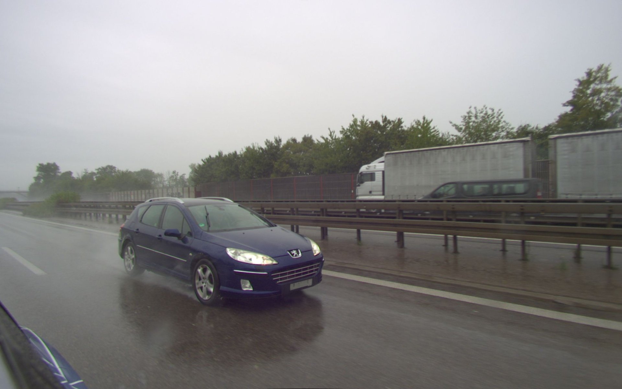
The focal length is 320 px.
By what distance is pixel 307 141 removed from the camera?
4377 cm

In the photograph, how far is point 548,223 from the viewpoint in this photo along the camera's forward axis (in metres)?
7.16

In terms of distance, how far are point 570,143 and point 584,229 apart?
39.4 feet

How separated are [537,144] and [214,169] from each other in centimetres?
4058

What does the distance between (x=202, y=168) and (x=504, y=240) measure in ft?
170

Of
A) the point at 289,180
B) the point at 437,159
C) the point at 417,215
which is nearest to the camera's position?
the point at 417,215

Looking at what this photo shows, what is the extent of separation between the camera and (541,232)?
618 centimetres

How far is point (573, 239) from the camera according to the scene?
584cm

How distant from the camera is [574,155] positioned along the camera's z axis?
1471 cm

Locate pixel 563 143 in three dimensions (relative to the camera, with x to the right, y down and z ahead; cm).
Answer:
(1193, -226, 1497)

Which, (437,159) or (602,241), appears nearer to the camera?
(602,241)

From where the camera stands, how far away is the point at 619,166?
540 inches

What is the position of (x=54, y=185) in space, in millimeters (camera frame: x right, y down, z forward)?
(-2342, -73, 3005)

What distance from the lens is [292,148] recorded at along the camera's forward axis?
43.9 metres

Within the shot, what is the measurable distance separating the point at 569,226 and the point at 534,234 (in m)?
0.55

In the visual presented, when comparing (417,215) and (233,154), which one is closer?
(417,215)

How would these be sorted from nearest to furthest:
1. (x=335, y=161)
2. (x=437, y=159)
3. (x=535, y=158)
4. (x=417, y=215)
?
(x=417, y=215) < (x=535, y=158) < (x=437, y=159) < (x=335, y=161)

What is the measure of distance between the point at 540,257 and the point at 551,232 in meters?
0.75

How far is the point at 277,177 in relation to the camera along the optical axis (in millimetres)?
40606

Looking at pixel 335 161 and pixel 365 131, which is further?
pixel 335 161

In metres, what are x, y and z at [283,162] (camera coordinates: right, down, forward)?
(-2.98, -3.97, 42.37)

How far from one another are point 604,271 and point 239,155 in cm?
4641

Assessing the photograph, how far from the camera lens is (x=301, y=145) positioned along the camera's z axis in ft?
139
